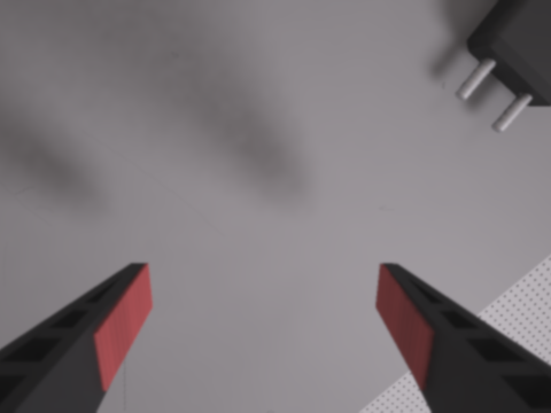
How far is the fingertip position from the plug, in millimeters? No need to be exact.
117 millimetres

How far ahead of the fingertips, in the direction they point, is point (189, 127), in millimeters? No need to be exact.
31 millimetres

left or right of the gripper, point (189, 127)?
left

